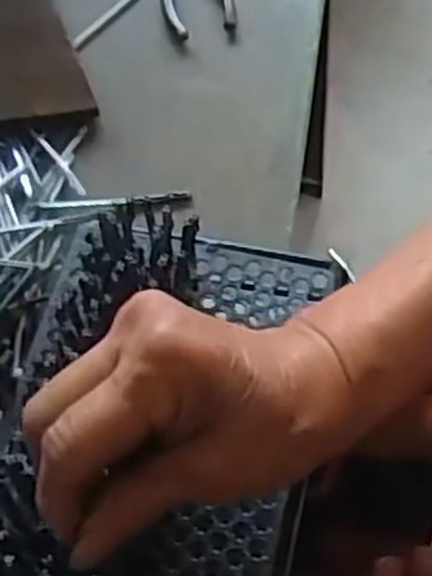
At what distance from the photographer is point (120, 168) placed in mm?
586

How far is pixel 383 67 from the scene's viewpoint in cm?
123.7

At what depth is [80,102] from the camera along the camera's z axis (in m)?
0.599

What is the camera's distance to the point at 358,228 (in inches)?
44.63

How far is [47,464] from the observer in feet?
0.898

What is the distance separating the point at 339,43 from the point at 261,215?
76.4cm

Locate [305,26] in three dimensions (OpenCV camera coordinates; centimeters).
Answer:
(6.7, -19.2, 62.7)

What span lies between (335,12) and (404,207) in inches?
12.95

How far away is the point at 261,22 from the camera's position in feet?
2.067

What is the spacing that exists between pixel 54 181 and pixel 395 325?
0.332 meters

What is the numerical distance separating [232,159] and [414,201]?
0.617 m

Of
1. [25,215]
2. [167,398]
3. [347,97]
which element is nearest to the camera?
[167,398]

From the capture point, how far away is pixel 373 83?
1.228 metres

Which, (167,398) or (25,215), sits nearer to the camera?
(167,398)

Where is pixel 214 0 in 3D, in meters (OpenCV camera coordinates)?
(0.000, -0.212, 0.637)

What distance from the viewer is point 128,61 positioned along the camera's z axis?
24.56 inches

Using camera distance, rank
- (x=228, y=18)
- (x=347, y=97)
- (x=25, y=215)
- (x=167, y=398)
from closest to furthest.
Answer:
(x=167, y=398) < (x=25, y=215) < (x=228, y=18) < (x=347, y=97)

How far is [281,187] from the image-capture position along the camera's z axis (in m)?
0.567

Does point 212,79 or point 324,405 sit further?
point 212,79

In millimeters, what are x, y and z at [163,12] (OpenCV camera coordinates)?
(-37, -201, 635)

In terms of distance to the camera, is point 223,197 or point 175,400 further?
point 223,197

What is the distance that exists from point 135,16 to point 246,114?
12.1cm

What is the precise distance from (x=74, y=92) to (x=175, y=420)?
0.387 meters
